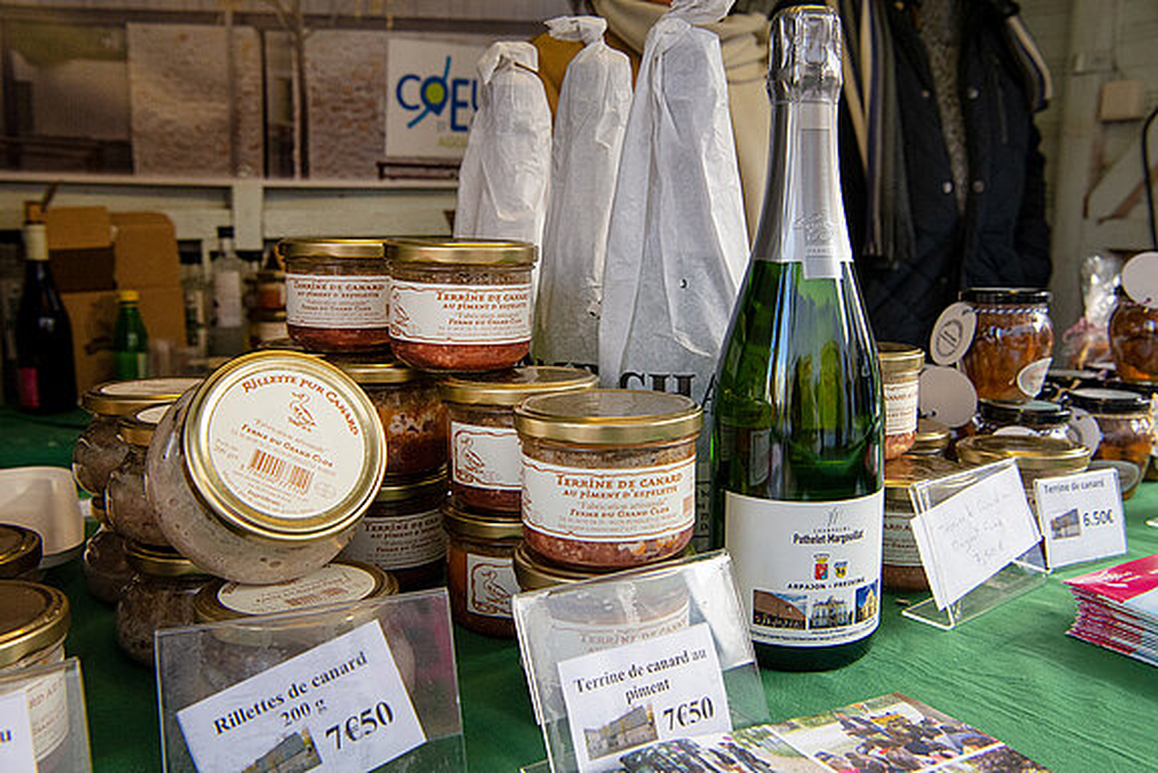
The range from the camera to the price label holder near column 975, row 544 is 730 millimetres.
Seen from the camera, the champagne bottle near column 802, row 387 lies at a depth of 695 millimetres.
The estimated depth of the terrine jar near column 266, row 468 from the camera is 614 millimetres.
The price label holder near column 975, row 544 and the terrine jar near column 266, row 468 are 379 millimetres apart.
